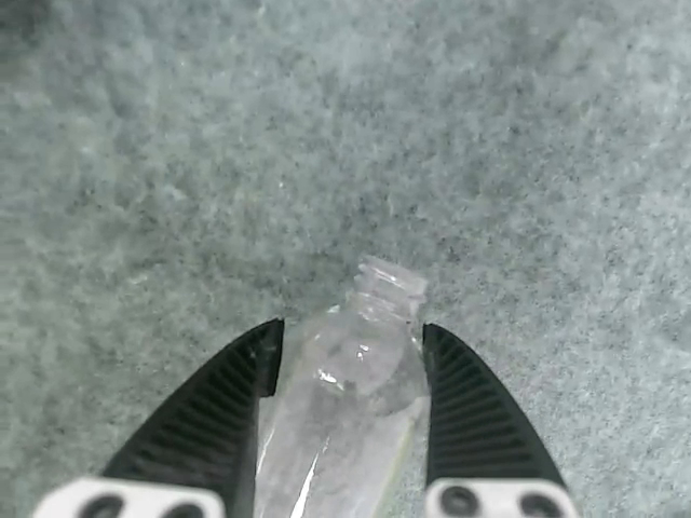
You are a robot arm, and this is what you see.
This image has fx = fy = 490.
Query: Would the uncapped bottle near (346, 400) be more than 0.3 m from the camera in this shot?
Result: No
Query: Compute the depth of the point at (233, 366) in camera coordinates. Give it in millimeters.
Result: That's 106 mm.
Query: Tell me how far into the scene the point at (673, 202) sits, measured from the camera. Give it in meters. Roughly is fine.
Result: Approximately 0.16 m.
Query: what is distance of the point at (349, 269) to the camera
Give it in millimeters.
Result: Roughly 141 mm.
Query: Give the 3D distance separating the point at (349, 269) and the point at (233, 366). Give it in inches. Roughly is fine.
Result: ~2 in
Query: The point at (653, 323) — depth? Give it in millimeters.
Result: 174 mm or so.
